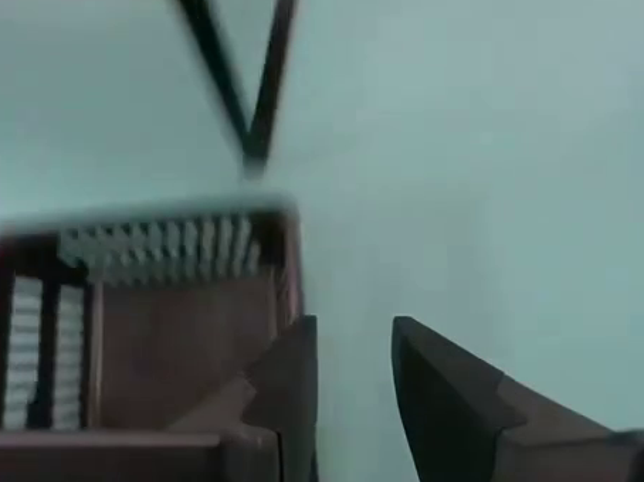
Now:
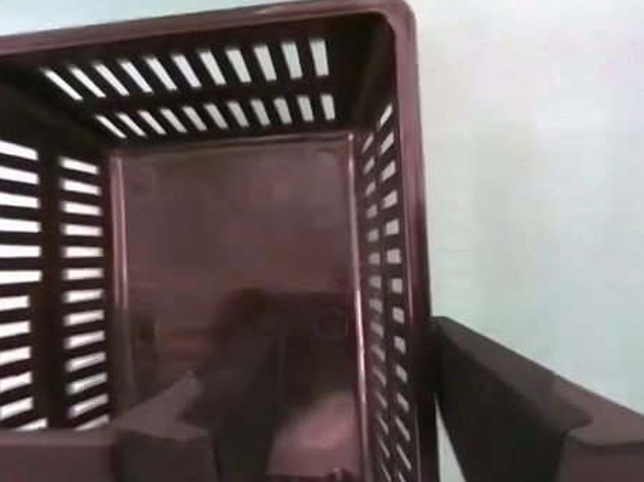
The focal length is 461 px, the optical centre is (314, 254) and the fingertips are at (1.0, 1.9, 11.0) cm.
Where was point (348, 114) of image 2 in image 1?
[267, 266]
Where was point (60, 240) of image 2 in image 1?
[53, 349]
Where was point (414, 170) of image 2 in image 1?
[298, 302]
